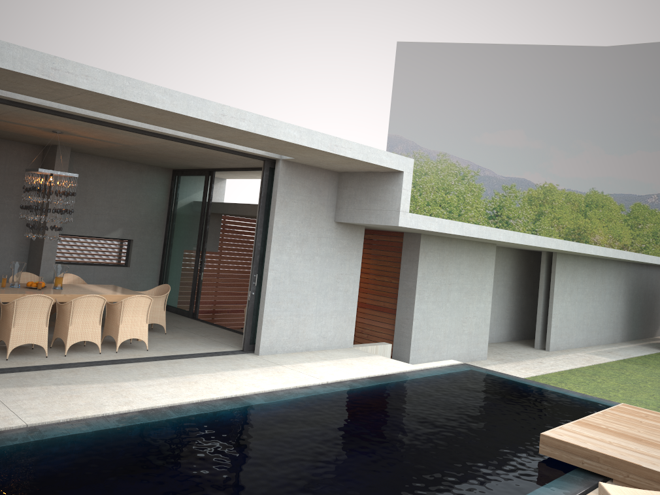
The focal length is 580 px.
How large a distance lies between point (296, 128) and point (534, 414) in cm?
497

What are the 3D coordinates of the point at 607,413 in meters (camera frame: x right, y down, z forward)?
(3.42, 2.03, 7.33)

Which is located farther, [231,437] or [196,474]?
[231,437]

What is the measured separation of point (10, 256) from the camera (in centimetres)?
1125

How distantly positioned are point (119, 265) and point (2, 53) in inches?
324

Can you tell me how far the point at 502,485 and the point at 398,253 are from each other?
8210mm

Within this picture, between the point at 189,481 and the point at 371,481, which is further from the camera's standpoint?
the point at 371,481

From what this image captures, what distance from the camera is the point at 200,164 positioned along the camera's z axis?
11849mm

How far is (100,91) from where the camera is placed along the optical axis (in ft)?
19.3

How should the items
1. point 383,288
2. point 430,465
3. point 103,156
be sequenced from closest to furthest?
1. point 430,465
2. point 103,156
3. point 383,288

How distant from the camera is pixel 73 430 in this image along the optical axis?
5.54 m

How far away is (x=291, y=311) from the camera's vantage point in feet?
33.1

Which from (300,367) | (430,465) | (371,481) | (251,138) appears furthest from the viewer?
(300,367)

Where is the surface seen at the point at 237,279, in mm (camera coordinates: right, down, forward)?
(-2493, 862, 15694)

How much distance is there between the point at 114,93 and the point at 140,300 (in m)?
3.78

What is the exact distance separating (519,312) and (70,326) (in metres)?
14.9

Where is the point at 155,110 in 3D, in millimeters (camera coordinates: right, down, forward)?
(-1997, -1567, 6511)

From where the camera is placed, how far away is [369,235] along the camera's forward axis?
45.8 ft

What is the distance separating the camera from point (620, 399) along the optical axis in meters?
12.1

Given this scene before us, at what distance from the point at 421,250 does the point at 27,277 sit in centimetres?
773

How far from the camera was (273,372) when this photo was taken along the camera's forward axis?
28.2 feet

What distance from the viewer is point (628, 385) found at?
13.8m

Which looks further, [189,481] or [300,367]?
[300,367]
